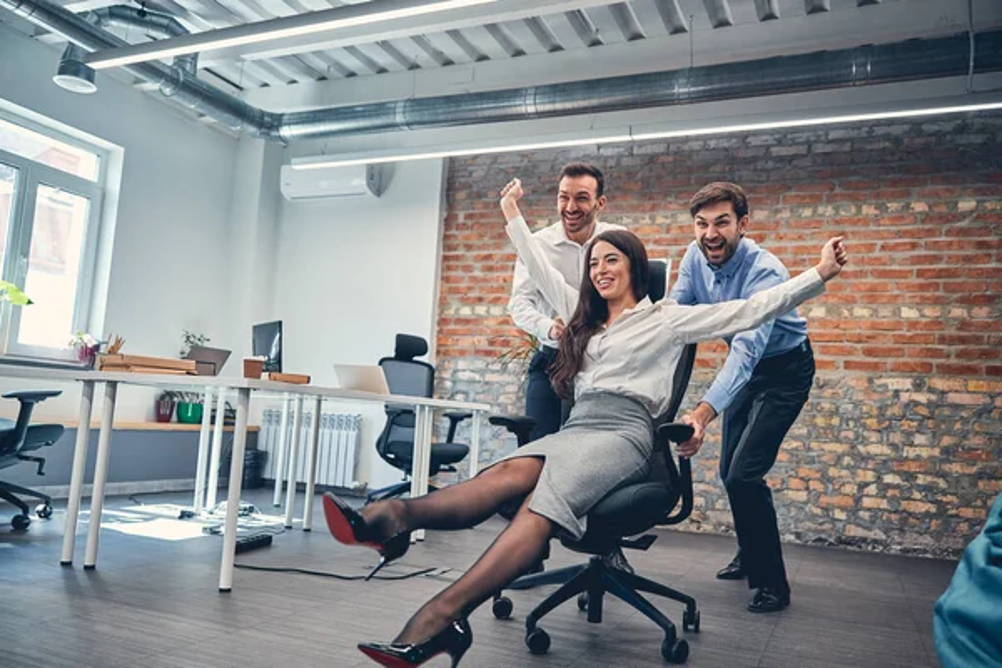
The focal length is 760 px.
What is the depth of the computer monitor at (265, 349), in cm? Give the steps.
Edges: (267, 322), (267, 372)
Actual size ≈ 23.8 cm
Apparent size = 372 - 322 = 50 px
Depth = focal length * actual size / apparent size = 760 * 23.8 / 50 = 361.8 cm
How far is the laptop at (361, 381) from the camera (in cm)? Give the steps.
Edges: (336, 376), (385, 379)
Actual size ≈ 21.7 cm
Apparent size = sqrt((385 - 336)^2 + (379 - 376)^2) = 49 px
Depth = focal length * actual size / apparent size = 760 * 21.7 / 49 = 336.6 cm
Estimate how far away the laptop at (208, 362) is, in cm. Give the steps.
Edges: (185, 358), (229, 358)
Actual size ≈ 20.2 cm
Apparent size = 229 - 185 = 44 px
Depth = focal length * actual size / apparent size = 760 * 20.2 / 44 = 348.9 cm
